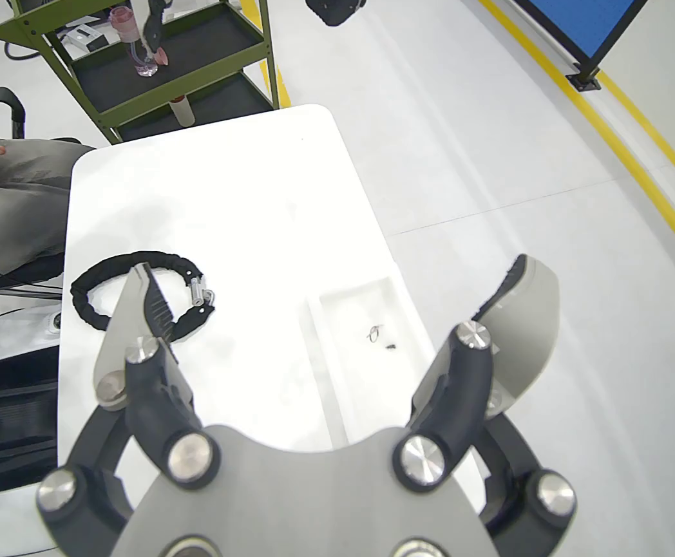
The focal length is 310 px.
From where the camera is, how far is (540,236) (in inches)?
52.51

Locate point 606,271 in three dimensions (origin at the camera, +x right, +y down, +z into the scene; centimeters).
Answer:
(113.5, -2.8, 129.9)

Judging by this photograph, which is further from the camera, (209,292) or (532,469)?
(209,292)

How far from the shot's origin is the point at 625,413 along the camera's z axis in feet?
3.678

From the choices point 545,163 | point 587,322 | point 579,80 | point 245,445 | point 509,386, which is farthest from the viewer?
point 579,80

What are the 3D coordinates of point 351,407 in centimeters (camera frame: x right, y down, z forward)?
(1.9, 19.4, 48.8)

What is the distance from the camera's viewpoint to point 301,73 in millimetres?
1566

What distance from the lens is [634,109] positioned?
1583 mm

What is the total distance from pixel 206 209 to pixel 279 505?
24.00 inches

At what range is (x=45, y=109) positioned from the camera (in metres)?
1.431

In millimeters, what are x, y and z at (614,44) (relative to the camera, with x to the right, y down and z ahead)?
(1566, -1293, 1518)

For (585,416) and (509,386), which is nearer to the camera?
(509,386)

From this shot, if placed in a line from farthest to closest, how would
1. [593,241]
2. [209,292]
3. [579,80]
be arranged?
1. [579,80]
2. [593,241]
3. [209,292]

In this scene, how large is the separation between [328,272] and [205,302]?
216 mm

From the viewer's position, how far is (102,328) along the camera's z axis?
0.487 meters

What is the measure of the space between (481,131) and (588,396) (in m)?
1.244

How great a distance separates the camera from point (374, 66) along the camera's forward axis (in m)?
1.615

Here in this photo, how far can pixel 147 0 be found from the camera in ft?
0.555

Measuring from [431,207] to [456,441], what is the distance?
54.28 inches

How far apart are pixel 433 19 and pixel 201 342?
2.350 meters

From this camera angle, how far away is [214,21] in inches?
41.58

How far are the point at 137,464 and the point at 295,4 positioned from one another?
2.470 metres

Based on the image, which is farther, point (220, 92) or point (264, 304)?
point (220, 92)
